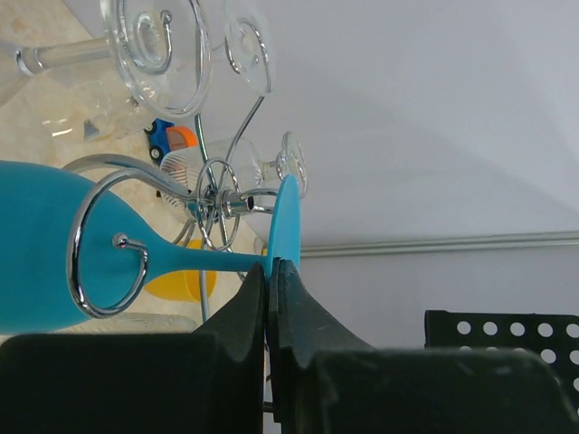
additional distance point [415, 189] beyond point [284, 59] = 29.3 centimetres
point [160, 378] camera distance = 3.1 centimetres
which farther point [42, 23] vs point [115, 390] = point [42, 23]
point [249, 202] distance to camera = 23.1 centimetres
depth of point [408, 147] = 76.8 centimetres
